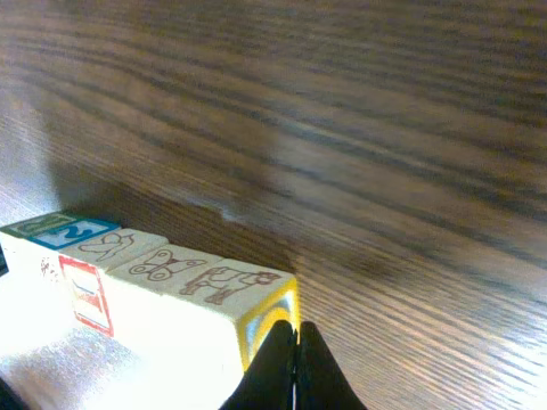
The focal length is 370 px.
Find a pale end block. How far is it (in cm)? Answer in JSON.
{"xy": [97, 255], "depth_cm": 13.5}
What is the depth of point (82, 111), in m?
0.162
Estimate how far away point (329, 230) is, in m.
0.109
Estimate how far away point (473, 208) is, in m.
0.085
